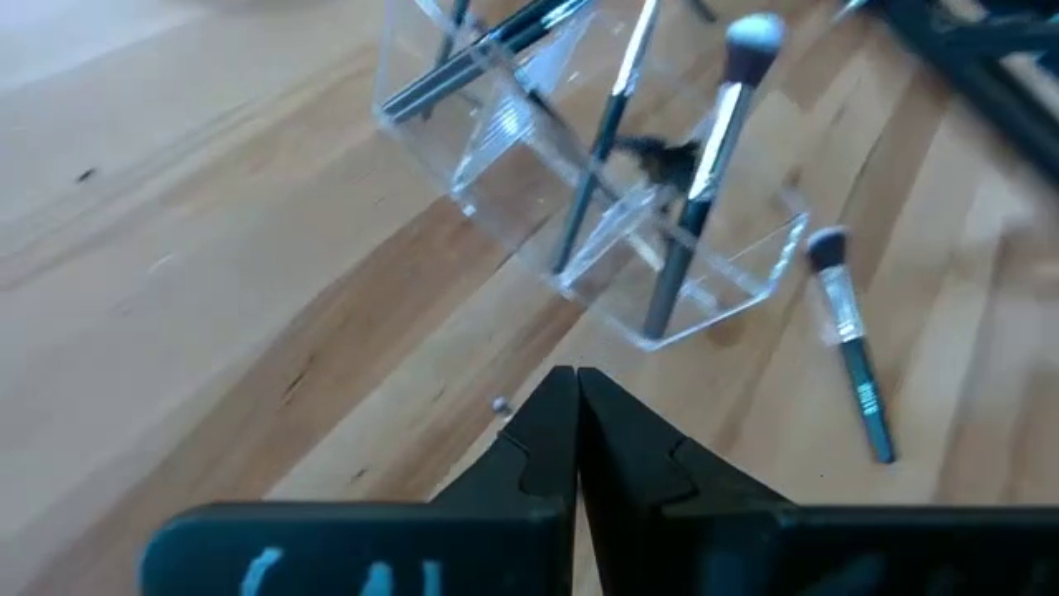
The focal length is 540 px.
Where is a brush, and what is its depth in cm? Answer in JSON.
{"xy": [824, 245], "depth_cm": 33.0}
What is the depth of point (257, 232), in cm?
21.8
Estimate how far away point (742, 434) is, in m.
0.271
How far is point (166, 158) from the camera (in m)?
0.214
